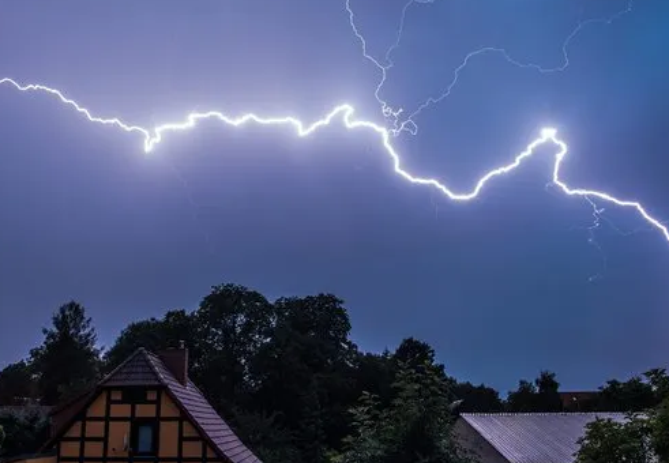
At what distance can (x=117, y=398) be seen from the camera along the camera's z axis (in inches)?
672

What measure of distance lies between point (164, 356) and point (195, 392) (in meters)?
1.64

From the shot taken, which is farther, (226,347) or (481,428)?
(226,347)

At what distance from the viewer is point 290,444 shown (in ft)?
120

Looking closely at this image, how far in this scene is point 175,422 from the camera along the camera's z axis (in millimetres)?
16987

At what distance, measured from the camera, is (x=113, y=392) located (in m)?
17.1

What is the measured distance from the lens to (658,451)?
645 centimetres

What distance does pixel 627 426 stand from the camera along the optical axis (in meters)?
6.79

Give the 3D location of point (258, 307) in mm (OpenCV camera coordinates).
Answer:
(-5780, 5757, 47520)

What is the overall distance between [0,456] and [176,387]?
5.57 metres

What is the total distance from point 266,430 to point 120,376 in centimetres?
1756

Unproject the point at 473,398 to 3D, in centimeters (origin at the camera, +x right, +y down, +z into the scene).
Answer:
(1172, 1417, 5406)

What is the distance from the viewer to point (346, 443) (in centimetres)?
1077

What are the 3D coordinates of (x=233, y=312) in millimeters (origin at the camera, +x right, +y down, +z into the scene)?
(-7625, 6165, 47411)

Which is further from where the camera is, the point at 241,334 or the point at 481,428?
the point at 241,334

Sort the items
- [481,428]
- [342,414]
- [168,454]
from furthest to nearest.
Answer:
[342,414], [481,428], [168,454]

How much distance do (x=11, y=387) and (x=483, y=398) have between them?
4280 cm

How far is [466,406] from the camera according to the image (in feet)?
173

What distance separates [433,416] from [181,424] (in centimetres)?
939

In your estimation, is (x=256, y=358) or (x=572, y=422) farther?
(x=256, y=358)

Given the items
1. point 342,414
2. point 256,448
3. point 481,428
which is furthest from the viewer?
point 342,414

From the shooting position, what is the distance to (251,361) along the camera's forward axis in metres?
43.9

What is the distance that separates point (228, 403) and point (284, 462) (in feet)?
31.6
